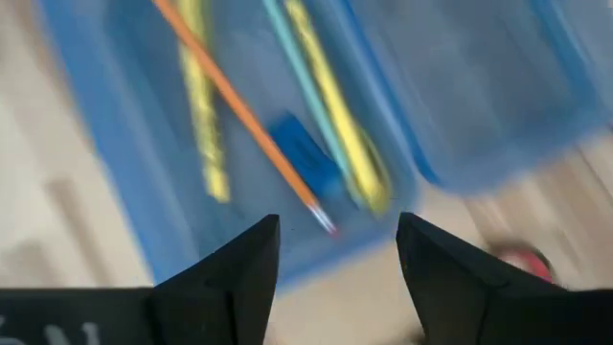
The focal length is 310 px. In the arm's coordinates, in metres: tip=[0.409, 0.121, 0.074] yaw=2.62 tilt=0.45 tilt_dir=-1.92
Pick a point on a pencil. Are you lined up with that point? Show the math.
Pencil: at (233, 99)
Going straight down, the gripper lands at: (337, 216)
Offset right in the image ≈ -0.061 m
Offset up in the image ≈ 0.070 m
Image right, in the arm's axes = (cos(yaw), sin(yaw)) = (cos(2.62), sin(2.62)) = (-0.867, 0.498)
Image up, in the arm's axes = (-sin(yaw), cos(yaw)) = (-0.498, -0.867)
Move = offset right · image right + offset up · image up = -0.061 · (-0.867, 0.498) + 0.070 · (-0.498, -0.867) = (0.018, -0.091) m
New position = tip + move = (0.409, 0.121) + (0.018, -0.091) = (0.427, 0.030) m
Length of the move = √(0.018² + (-0.091)²) = 0.093 m
Lined up (within 0.02 m)? 0.093 ≥ 0.02, so no
